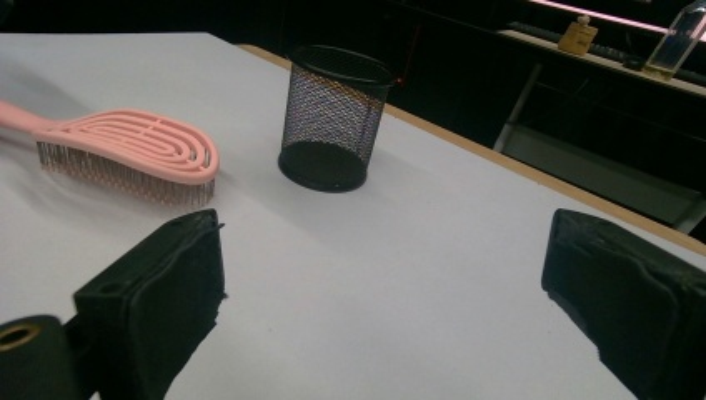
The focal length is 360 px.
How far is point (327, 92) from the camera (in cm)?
26.3
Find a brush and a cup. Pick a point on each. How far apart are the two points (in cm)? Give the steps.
Brush: pixel (129, 149), depth ≈ 23.2 cm
Cup: pixel (342, 80), depth ≈ 25.3 cm
Offset in the image plane ≈ 14.6 cm
Depth offset = 25.3 - 23.2 = 2.1 cm
Distance = √(offset in the image plane² + depth offset²) = √(14.6² + 2.1²) = 14.8 cm
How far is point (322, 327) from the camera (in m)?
0.200
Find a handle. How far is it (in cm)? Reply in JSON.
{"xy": [19, 120], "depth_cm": 23.9}
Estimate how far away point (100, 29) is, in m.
1.095
